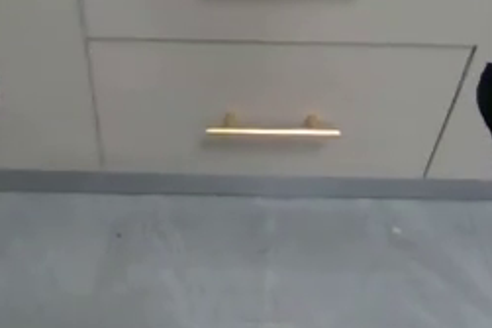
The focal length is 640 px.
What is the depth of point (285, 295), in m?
0.796
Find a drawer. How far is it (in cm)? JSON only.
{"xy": [375, 93], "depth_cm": 72.5}
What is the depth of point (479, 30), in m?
0.666
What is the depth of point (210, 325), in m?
0.765
